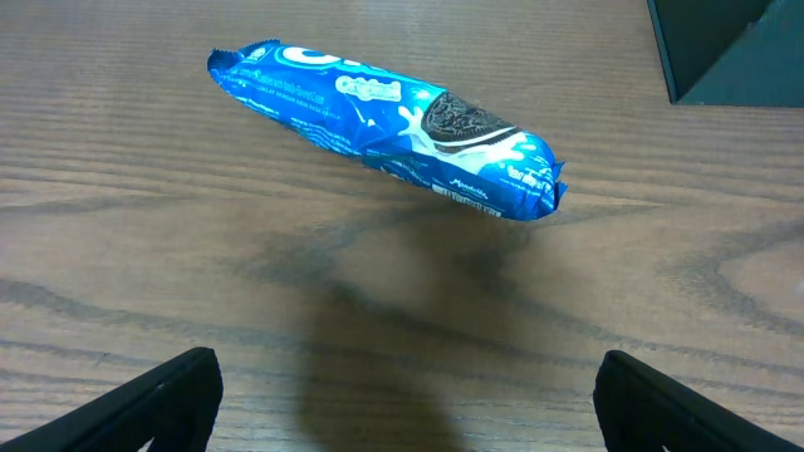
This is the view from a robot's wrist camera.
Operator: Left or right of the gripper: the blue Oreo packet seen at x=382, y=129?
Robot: left
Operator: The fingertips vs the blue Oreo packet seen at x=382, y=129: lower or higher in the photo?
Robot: lower
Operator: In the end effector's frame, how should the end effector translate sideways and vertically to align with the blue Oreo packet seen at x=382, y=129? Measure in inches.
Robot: left: 0.4 inches / up: 1.1 inches
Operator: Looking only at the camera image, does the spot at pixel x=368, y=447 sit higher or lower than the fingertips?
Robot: lower
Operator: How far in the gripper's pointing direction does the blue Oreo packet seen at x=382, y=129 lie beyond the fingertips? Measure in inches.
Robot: 4.9 inches
